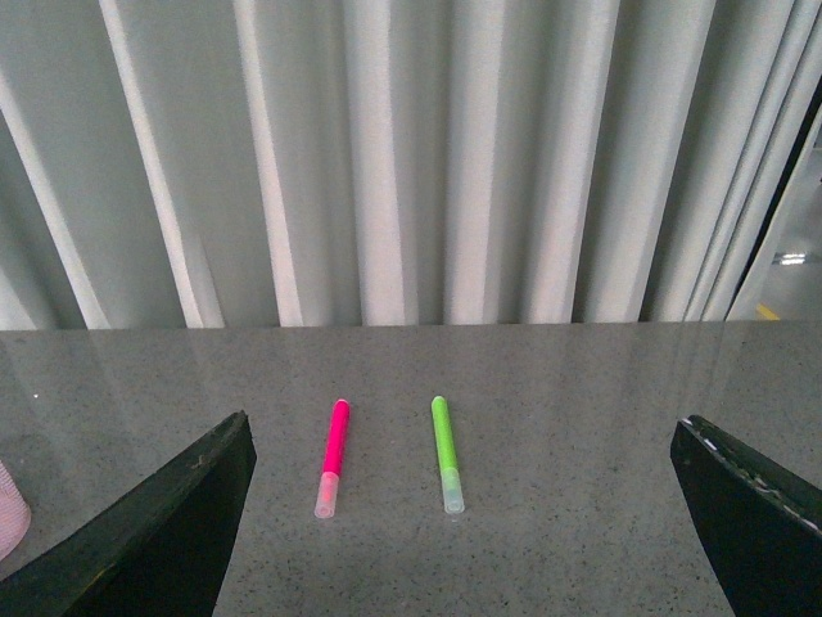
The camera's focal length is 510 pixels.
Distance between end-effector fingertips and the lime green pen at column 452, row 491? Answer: 34.4 cm
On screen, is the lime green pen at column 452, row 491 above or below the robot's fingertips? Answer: below
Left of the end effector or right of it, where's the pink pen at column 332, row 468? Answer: left
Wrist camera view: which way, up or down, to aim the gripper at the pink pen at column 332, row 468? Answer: down
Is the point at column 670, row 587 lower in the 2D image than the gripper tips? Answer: yes
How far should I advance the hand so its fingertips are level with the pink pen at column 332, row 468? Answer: 23.9 cm
